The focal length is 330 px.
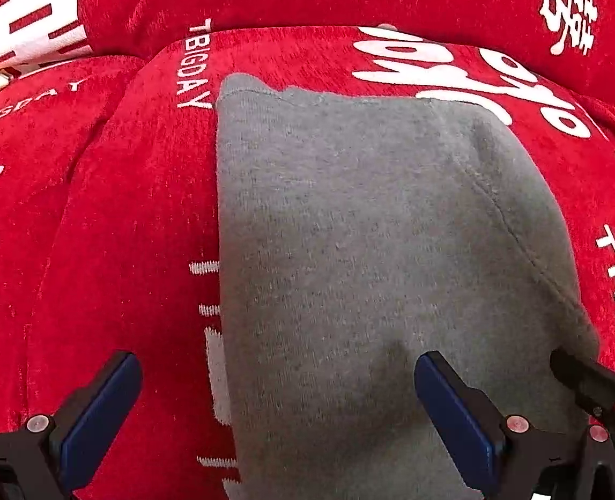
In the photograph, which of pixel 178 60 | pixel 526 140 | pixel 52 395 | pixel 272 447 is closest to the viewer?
pixel 272 447

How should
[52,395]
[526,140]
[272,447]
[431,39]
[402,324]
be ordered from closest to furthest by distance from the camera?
[272,447], [402,324], [52,395], [526,140], [431,39]

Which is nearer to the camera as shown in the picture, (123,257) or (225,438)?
(225,438)

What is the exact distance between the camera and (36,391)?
157mm

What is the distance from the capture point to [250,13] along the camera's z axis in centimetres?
34.0

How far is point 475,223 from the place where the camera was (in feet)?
0.53

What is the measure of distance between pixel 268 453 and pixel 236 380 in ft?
0.11

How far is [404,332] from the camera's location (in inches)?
5.16

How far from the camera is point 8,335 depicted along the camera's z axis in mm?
168

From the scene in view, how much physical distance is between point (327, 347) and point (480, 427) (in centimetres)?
6.9

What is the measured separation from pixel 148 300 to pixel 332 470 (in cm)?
13.6

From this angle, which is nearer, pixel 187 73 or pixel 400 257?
pixel 400 257

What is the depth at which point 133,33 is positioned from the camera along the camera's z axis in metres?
0.34

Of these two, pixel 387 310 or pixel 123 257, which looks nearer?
pixel 387 310

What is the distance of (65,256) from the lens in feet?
0.64

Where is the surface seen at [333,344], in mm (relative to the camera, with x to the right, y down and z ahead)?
(11, 37, 126)

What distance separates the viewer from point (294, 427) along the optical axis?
0.11m

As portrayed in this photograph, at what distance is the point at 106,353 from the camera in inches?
6.41

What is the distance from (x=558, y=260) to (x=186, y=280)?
216mm

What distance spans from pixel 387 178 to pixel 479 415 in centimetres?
13.2

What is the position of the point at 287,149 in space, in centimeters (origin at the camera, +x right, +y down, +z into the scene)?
(-1.1, -5.5, 17.8)

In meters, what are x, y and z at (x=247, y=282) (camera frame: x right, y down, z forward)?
(-0.025, 0.014, 0.136)

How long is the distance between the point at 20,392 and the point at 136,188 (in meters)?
0.18
